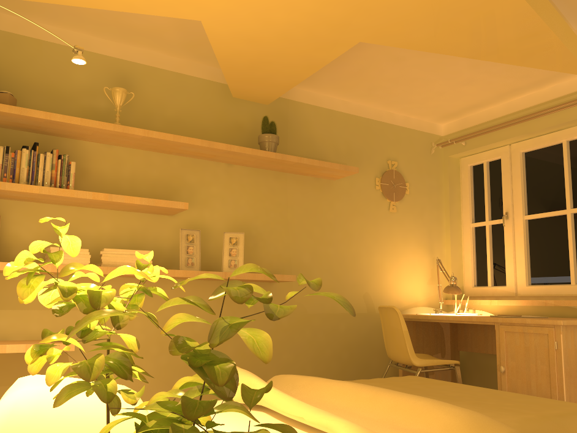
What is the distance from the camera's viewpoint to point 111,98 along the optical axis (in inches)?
133

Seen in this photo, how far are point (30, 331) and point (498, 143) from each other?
3.62 meters

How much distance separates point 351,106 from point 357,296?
4.95 feet

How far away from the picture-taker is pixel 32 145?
312 cm

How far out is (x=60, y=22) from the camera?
321cm

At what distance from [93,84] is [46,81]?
26cm

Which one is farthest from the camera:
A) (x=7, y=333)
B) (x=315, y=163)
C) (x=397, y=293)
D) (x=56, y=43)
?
(x=397, y=293)

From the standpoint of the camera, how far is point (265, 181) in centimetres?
387

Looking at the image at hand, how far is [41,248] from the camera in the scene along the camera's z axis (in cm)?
94

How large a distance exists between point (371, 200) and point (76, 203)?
88.8 inches

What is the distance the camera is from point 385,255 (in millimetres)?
4357

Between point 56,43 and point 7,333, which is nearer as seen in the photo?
point 7,333

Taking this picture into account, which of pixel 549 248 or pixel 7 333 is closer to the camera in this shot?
pixel 7 333

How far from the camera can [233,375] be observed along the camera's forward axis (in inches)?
24.0

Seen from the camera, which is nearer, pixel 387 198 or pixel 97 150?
pixel 97 150

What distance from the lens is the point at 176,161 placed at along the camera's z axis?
3.55 meters

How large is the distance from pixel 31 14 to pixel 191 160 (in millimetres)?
1229

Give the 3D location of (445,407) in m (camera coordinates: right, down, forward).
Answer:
(0.48, 0.59, 1.65)

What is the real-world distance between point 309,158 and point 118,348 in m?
2.97

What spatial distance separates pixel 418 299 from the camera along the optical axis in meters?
4.48

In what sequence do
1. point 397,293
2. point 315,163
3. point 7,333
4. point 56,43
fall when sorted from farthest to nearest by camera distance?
point 397,293 → point 315,163 → point 56,43 → point 7,333

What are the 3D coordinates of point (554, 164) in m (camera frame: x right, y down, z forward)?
(2.01, -0.39, 4.07)

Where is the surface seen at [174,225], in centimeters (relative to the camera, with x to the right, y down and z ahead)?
(-73, 6, 348)
